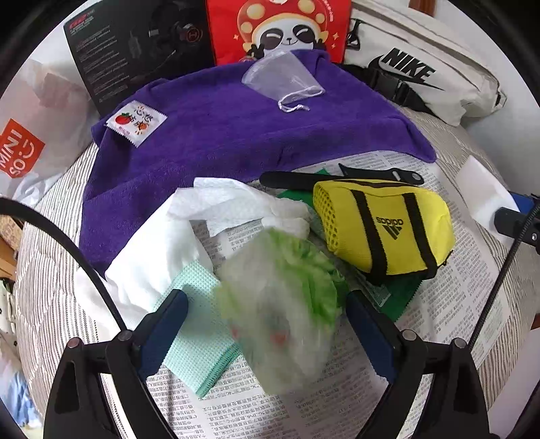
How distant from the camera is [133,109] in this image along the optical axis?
192 millimetres

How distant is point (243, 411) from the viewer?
0.094 m

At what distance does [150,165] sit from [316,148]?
0.535ft

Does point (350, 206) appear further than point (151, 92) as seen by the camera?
No

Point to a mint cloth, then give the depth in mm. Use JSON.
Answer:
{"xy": [199, 337], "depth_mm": 105}

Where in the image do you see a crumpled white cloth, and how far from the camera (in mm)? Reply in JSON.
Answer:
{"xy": [202, 216], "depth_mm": 122}

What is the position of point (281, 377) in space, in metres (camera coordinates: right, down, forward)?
(0.008, 0.077, 0.092)

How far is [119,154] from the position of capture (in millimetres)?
181

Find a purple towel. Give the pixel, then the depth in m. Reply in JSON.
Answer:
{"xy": [236, 134], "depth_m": 0.191}

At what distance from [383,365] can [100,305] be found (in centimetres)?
18.7

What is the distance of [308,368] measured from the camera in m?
0.093

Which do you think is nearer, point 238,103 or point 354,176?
point 354,176

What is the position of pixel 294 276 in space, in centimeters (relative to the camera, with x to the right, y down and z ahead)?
(1.4, 2.1, 10.1)

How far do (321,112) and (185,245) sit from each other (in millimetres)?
209

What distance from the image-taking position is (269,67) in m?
0.228

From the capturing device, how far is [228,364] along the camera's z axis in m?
0.107

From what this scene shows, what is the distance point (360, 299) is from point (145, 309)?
12.7 cm

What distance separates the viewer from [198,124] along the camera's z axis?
0.675 ft

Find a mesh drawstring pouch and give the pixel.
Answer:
(283, 80)

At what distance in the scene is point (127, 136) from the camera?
184 millimetres

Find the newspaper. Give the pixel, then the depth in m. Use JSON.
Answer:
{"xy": [303, 405], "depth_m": 0.094}

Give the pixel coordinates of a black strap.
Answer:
(337, 178)
